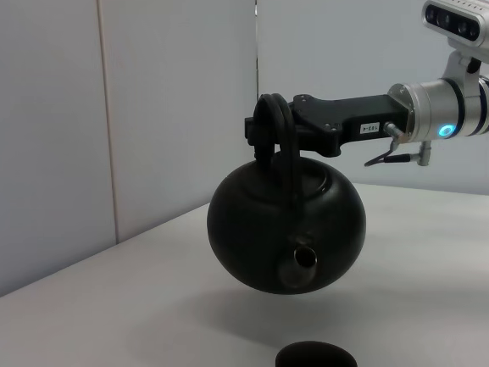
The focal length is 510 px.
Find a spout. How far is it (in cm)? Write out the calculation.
Position in the image: (297, 269)
Edge pixels: (282, 283), (315, 254)
Size in pixels = √((315 - 282)² + (283 - 254)²) = 44 px
True size ≈ 3.2 cm
Depth = focal length · true size / size in pixels = 510 · 3.2 / 44 = 37.1 cm
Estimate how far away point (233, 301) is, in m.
0.483
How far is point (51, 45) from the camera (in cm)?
54.6
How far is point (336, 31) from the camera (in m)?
0.870
